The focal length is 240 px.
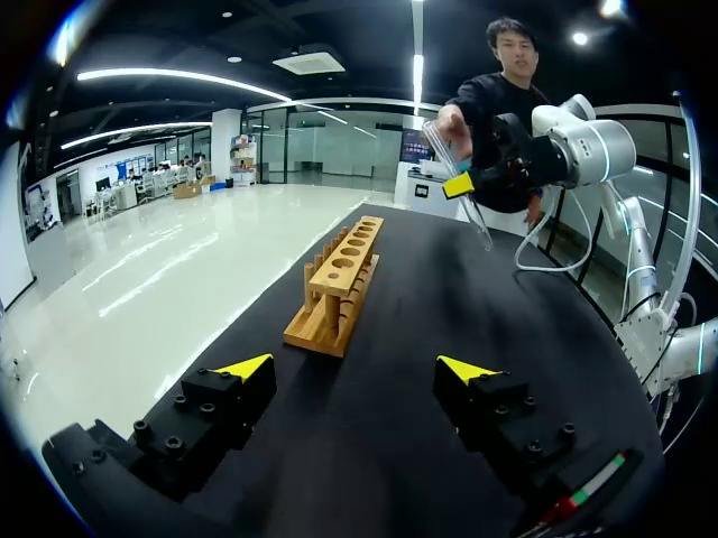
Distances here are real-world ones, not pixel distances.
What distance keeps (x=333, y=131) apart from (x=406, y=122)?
1890mm

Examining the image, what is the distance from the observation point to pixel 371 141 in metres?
5.370

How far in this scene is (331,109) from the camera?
5.060 m

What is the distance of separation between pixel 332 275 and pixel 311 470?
17.8 cm

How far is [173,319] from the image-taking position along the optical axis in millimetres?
1284

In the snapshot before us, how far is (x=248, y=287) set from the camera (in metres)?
1.786

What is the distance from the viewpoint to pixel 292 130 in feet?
17.424

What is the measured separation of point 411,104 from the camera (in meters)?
4.502

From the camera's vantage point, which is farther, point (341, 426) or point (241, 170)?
point (241, 170)

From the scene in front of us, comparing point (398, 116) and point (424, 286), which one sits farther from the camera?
point (398, 116)

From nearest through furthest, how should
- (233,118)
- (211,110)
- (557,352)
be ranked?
1. (557,352)
2. (211,110)
3. (233,118)

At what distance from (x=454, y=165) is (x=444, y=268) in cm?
22.5

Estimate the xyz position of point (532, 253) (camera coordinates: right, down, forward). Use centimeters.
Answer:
(54.8, -6.4, 62.9)

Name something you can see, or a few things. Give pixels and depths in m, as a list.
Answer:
- wooden rack (339, 287): 0.209 m

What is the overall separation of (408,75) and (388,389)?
5.058 meters

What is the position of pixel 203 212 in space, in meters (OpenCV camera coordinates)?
(-3.040, -1.158, 3.614)

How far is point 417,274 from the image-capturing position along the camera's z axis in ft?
1.407

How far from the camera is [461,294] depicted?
1.233 ft
